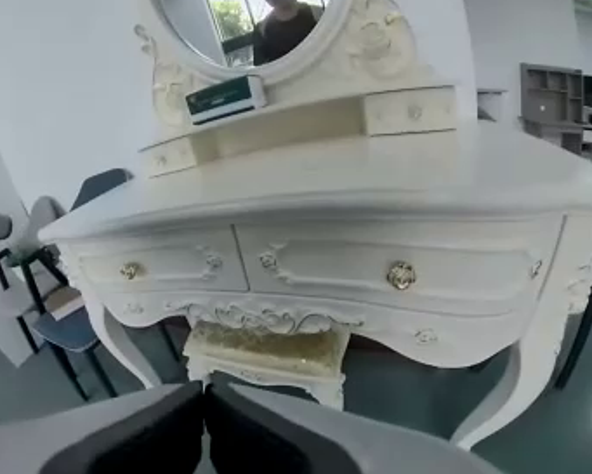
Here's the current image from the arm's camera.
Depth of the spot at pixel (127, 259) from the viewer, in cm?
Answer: 37.3
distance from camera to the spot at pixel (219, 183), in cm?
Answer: 39.3
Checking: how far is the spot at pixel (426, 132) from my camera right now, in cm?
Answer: 48.6
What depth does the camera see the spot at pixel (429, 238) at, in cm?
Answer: 27.6
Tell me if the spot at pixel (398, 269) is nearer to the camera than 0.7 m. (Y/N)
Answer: Y.
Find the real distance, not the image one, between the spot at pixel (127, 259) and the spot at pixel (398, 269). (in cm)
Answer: 39.8
